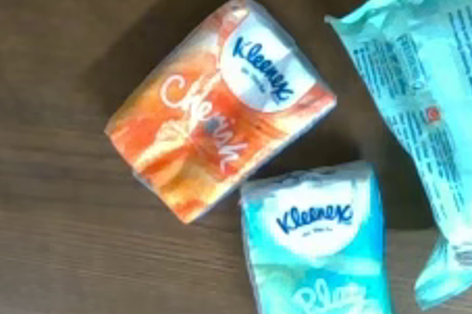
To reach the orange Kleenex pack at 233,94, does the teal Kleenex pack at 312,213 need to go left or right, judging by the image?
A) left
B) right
A
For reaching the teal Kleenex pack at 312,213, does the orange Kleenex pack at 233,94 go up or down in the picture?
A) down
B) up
A
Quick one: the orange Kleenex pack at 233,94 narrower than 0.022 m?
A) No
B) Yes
A
